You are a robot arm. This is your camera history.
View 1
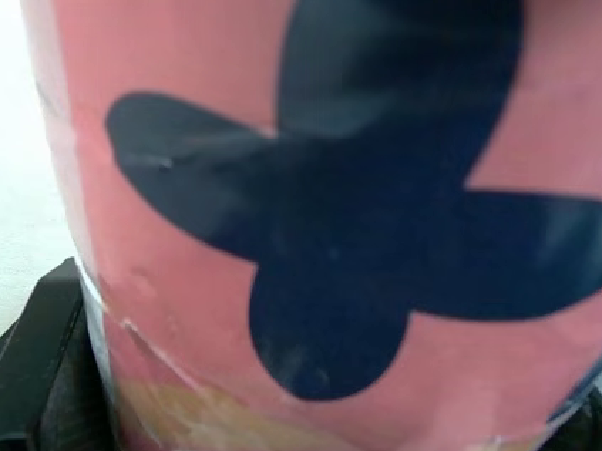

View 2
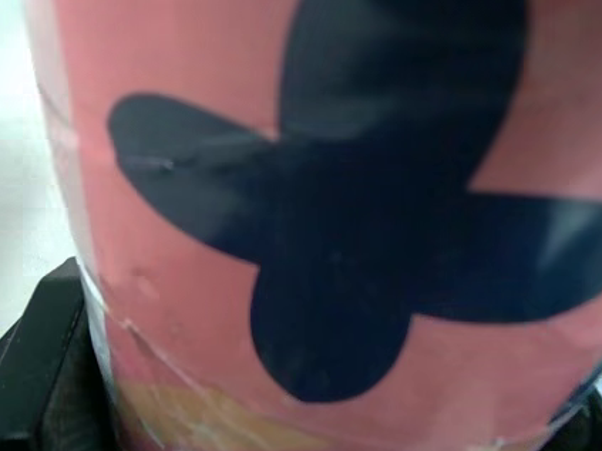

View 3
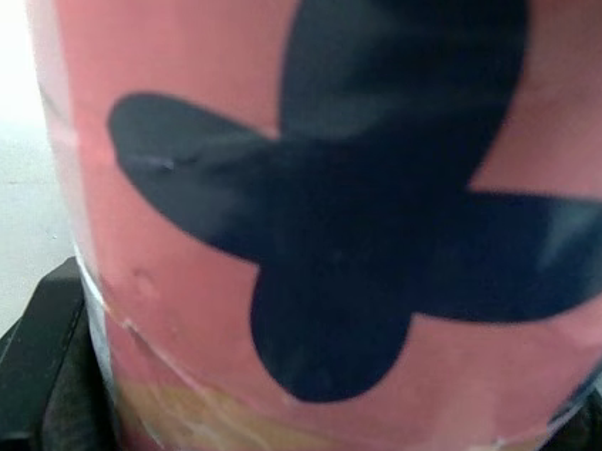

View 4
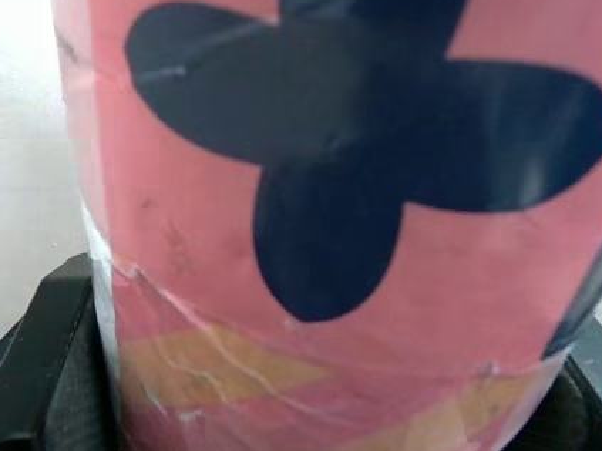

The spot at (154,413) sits 0.06m from the camera.
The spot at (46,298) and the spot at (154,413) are 0.02m apart.
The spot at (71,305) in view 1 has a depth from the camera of 0.07m.
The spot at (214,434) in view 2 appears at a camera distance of 0.06m.
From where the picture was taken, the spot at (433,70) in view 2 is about 0.04m away.
